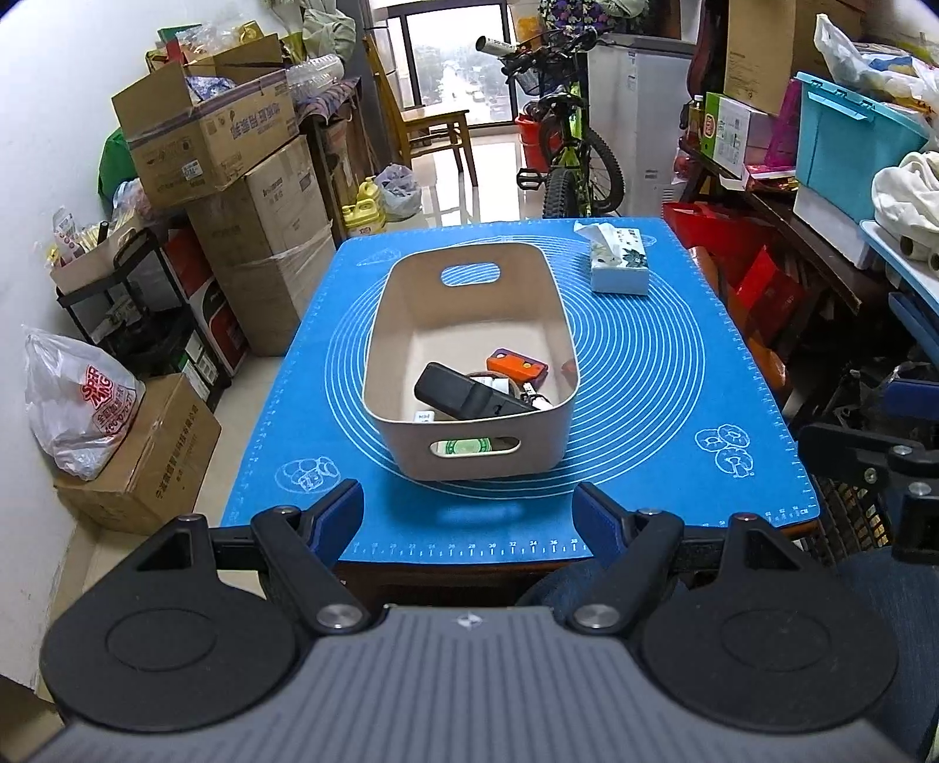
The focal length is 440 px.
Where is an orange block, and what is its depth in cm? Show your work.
Position in the image: (517, 365)
Edge pixels: (488, 357), (544, 380)
Apparent size = √((544 − 488)² + (380 − 357)²) = 61 px
Physical size ≈ 7.5 cm
Depth = focal length × physical size ÷ apparent size = 440 × 7.5 ÷ 61 = 54.1 cm
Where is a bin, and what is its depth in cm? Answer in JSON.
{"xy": [470, 464], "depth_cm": 41.2}
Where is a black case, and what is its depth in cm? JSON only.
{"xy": [464, 394], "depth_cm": 47.1}
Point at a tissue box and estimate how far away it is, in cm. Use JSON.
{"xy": [620, 259], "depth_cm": 60.8}
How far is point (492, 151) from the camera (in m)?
2.65
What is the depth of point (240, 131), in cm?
84.7
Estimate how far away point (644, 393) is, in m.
0.50
